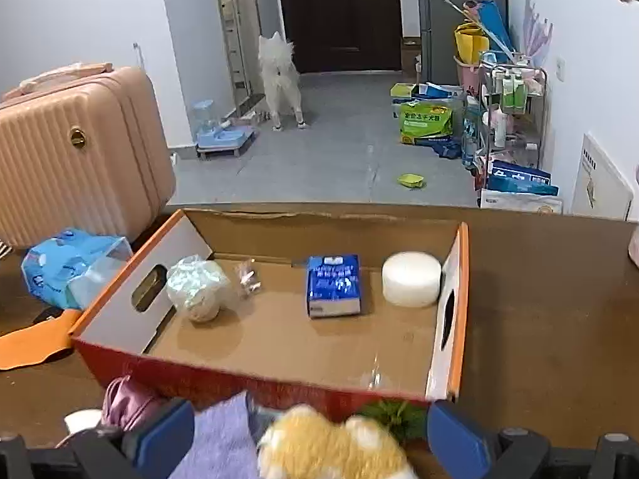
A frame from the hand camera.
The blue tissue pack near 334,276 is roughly 5.2 cm across.
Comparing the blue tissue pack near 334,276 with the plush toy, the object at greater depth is the blue tissue pack.
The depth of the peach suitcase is 51.1 cm.
